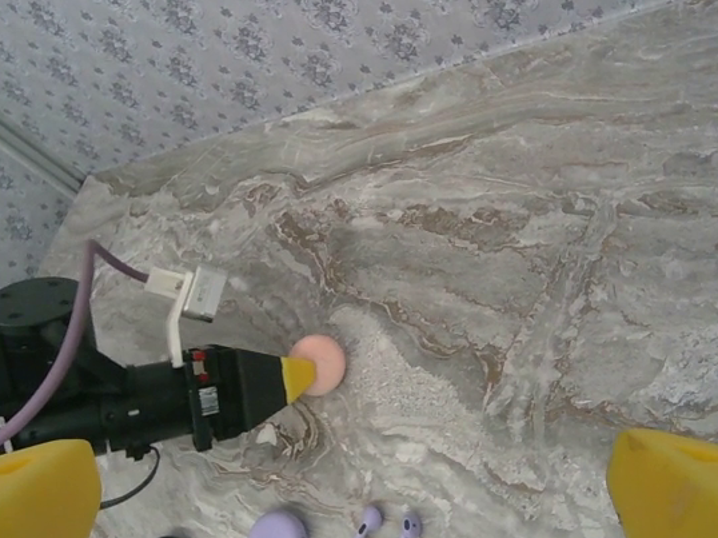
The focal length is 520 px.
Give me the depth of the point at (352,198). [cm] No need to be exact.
~55 cm
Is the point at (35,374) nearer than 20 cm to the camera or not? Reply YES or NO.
NO
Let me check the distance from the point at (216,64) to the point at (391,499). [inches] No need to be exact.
~22 in
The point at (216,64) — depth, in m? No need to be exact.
~0.66 m
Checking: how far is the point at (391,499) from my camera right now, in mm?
~372 mm
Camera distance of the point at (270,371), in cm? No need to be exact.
~38 cm
